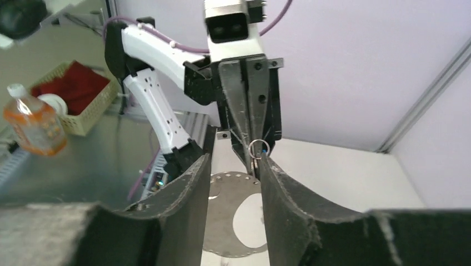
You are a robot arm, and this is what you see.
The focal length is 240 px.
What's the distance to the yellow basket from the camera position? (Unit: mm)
It's about 691 millimeters away.
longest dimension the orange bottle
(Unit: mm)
close to 198 millimeters
